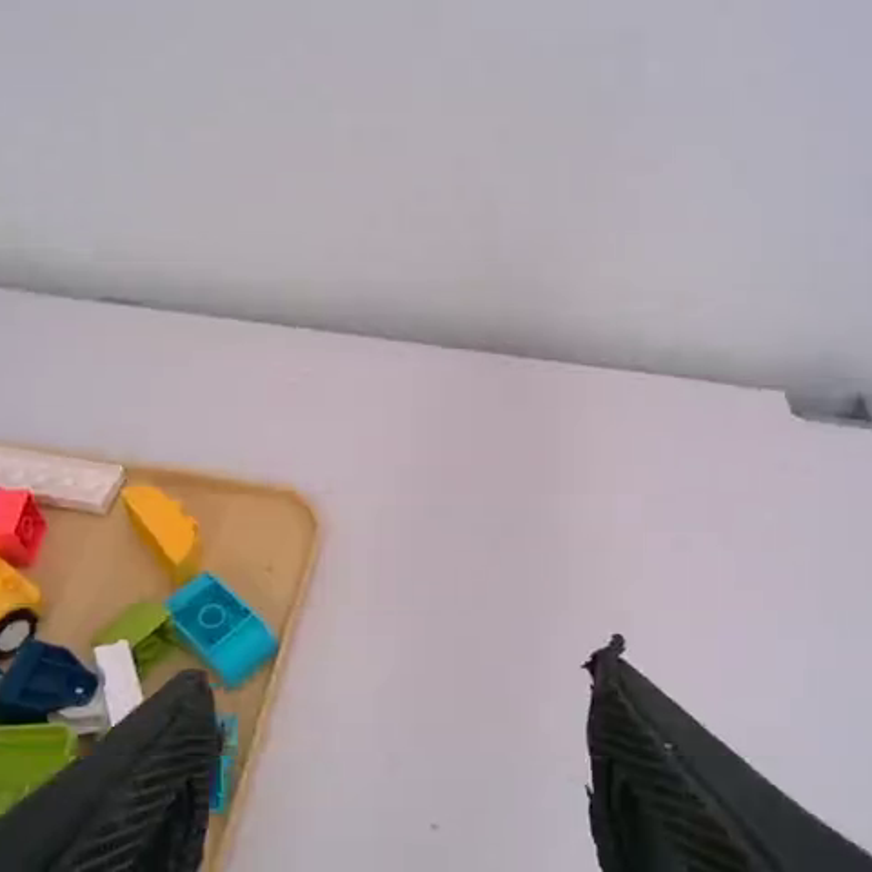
(1) Of the gripper's right or left sides in the wrist camera view, which one lacks the yellow block located at (162,525)?
Solution: Right.
(2) If you tore the picture into two strips with a vertical tear separating the white block located at (69,482) from the blue block located at (211,618), which strip would the blue block located at (211,618) be on, the right or left strip?
Solution: Right.
(3) If you cut the photo in half but wanted to keep the yellow block located at (162,525), which half would you keep, left or right?
Solution: Left.
(4) If something is placed just right of the blue block located at (211,618) in the picture, is it on the side of the blue block located at (211,618) that faces the white block located at (69,482)?
Solution: No.
